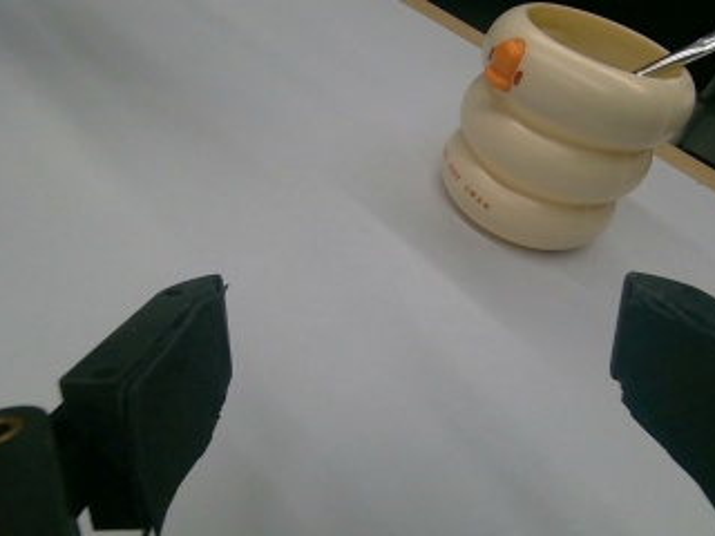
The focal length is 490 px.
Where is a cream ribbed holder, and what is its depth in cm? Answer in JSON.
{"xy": [568, 119], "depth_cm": 20.9}
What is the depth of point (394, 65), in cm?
39.3
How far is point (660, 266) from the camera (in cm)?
29.0
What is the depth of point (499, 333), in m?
0.220
